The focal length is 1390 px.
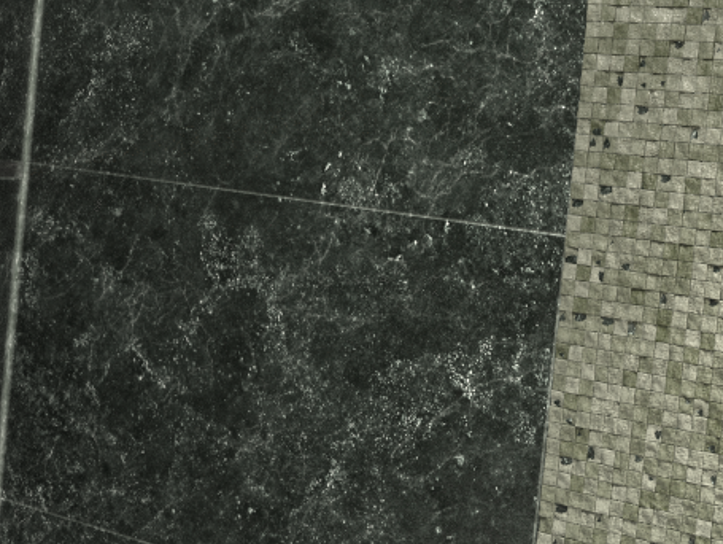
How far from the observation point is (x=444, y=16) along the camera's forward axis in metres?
1.88

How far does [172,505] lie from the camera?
222 cm

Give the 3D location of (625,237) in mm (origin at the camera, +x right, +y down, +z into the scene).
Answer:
(321, -42, 1696)

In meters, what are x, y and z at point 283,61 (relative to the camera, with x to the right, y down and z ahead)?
(-0.11, -0.30, 2.07)

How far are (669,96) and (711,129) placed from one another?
0.07 m

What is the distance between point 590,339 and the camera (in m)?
1.73

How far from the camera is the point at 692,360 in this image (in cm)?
164

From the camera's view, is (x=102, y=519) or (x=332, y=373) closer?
(x=332, y=373)

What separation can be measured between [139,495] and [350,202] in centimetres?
60

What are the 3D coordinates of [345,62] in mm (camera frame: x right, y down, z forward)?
(-19, -292, 1997)

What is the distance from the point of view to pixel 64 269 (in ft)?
7.79

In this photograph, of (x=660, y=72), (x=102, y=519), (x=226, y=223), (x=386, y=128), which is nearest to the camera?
(x=660, y=72)

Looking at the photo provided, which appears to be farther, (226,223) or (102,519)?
(102,519)

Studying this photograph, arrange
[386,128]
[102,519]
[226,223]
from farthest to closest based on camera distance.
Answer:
[102,519] → [226,223] → [386,128]

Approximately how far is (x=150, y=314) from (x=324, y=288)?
1.15 ft

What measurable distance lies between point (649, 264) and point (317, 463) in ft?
1.99

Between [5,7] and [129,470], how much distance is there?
2.41ft

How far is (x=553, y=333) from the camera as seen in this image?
1.77m

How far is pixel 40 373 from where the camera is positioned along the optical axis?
2411 mm

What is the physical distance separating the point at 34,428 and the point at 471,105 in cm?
98

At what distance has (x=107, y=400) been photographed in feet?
7.58

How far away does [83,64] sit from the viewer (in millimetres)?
2346
